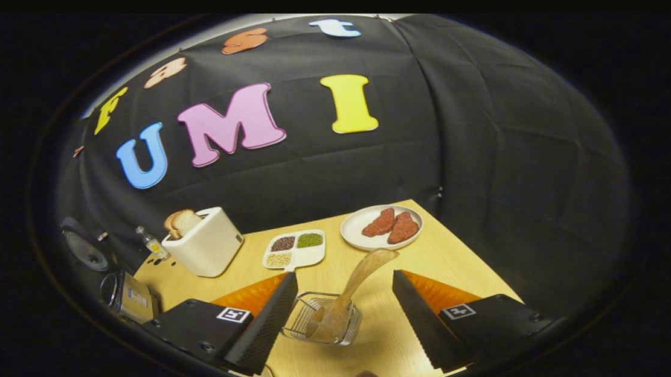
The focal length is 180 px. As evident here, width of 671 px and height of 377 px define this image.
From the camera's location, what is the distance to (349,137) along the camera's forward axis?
55.9cm

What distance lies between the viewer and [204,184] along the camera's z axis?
1.774ft

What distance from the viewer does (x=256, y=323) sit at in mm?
57

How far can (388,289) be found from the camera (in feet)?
0.802

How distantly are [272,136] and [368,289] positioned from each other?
0.526 metres

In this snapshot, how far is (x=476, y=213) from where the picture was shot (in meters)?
0.571

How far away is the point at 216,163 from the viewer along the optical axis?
1.709 ft

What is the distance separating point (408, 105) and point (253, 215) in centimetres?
71.0

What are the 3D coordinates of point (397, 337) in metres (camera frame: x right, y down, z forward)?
(0.083, 0.220, 0.147)

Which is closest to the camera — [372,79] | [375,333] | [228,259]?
[375,333]

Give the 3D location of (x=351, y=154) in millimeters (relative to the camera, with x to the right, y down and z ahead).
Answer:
(50, -128, 583)

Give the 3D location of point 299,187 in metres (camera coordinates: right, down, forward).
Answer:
(-0.120, -0.004, 0.603)

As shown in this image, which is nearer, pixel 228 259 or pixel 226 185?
pixel 228 259

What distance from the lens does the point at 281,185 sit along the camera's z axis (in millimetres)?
590

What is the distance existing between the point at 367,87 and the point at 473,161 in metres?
0.490

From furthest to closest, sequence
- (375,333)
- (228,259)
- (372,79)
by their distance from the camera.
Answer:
(372,79) > (228,259) > (375,333)

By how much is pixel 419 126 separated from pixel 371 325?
66.7 centimetres

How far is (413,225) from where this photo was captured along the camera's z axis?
392 mm

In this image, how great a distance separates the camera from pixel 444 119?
565 mm

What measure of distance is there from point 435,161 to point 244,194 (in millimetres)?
723

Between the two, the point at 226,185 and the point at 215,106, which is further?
the point at 226,185

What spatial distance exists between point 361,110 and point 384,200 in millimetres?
380
